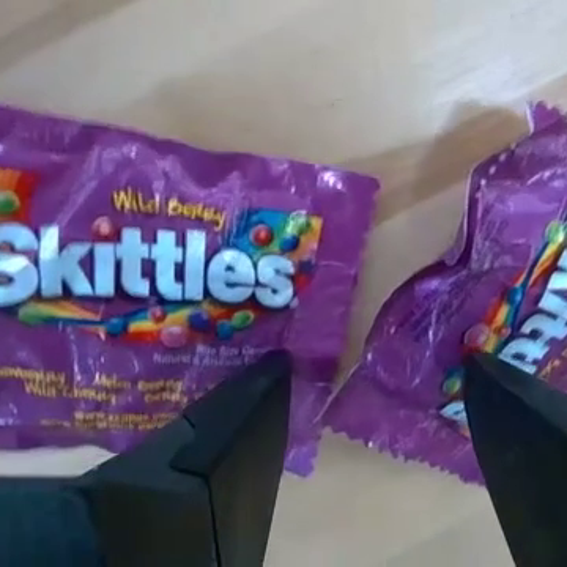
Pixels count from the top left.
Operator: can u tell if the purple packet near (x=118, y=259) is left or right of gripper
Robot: left
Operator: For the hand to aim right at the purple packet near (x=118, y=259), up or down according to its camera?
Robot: up
